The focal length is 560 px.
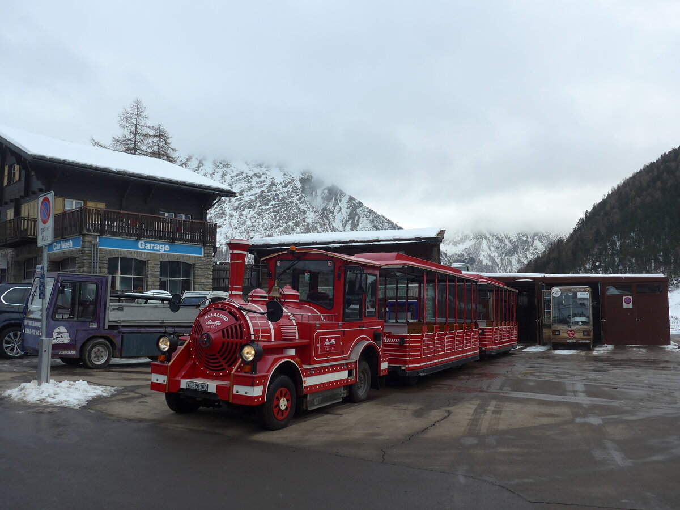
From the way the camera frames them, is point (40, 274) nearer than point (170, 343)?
No

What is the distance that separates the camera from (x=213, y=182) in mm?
29375

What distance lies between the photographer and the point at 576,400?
9844 millimetres

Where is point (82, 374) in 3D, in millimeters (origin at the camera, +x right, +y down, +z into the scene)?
(-5474, 2535, 11938)

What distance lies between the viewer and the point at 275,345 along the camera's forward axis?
23.7ft

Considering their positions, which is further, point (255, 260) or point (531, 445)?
point (255, 260)

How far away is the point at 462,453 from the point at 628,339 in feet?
72.1

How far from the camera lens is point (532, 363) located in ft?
54.8

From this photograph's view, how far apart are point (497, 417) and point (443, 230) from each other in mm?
17921

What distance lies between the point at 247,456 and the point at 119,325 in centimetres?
889

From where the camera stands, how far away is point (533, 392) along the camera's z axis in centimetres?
1066

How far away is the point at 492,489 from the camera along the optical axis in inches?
196

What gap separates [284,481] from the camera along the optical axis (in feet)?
16.6

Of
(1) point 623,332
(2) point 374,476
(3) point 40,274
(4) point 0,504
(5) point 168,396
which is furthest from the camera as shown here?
(1) point 623,332

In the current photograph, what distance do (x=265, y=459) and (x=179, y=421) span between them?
2.19m

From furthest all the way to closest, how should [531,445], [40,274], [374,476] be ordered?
[40,274]
[531,445]
[374,476]

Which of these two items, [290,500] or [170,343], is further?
[170,343]

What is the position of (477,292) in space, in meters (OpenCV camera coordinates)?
(4.03, 1.09, 16.42)

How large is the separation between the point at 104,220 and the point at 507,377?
57.7 ft

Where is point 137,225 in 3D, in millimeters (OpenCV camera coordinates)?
(-8769, -1288, 24312)

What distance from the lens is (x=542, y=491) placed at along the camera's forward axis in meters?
4.96

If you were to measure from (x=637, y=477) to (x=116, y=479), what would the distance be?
16.0ft

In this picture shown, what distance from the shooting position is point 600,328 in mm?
25703
